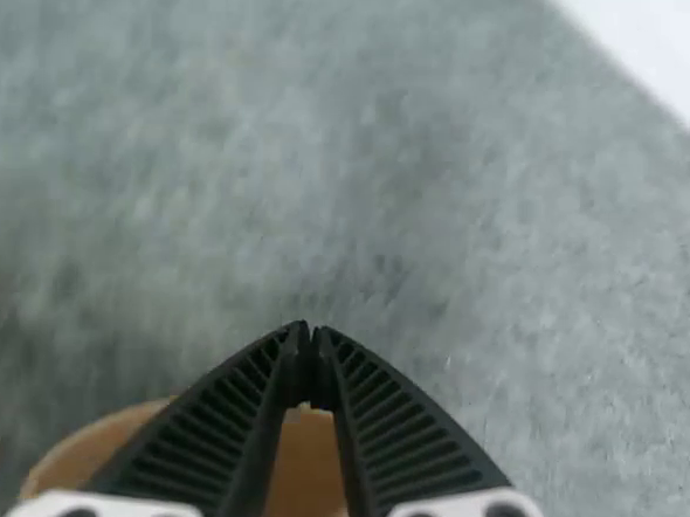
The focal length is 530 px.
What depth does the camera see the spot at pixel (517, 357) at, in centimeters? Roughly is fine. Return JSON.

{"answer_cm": 22}

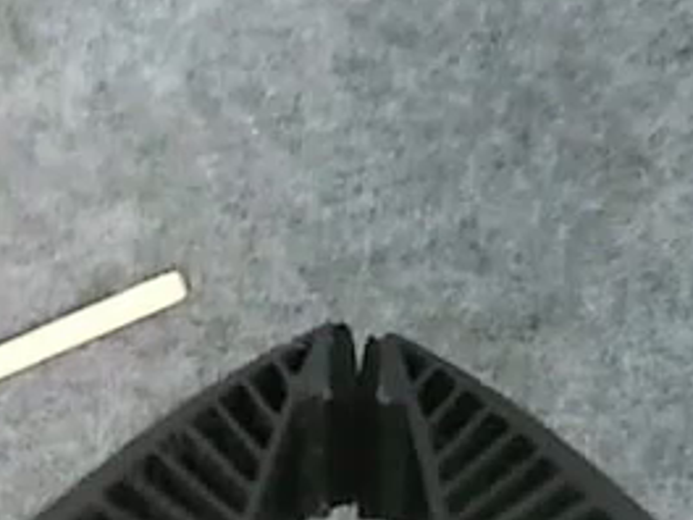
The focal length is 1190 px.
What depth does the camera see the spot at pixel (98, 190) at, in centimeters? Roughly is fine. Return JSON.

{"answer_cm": 21}

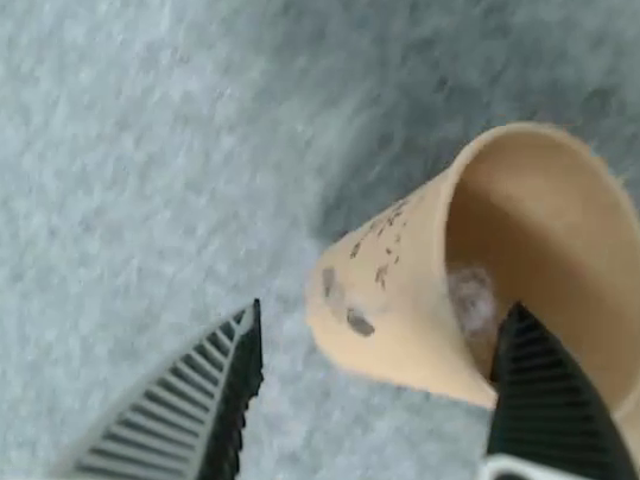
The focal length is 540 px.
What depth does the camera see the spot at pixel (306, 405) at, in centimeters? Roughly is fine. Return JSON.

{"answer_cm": 24}

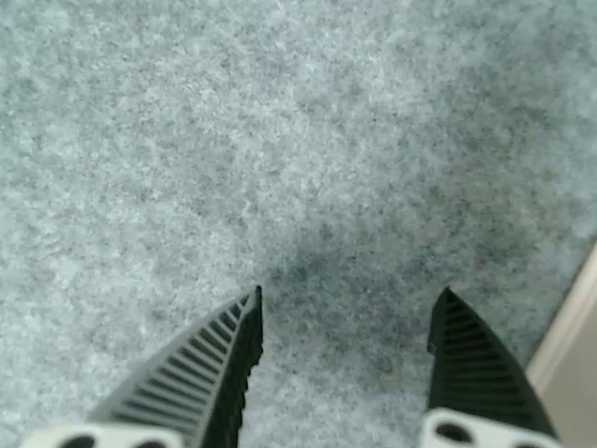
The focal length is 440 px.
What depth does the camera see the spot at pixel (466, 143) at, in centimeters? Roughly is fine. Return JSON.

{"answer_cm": 13}

